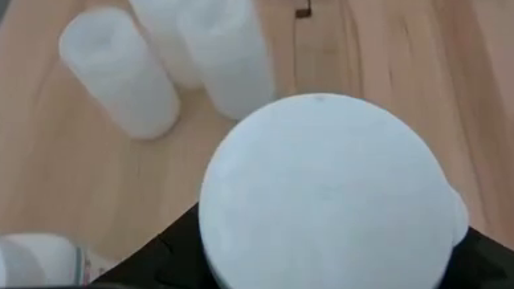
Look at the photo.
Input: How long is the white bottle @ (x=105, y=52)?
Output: 0.066 metres
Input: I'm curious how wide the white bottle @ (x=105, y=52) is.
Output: 0.031 metres
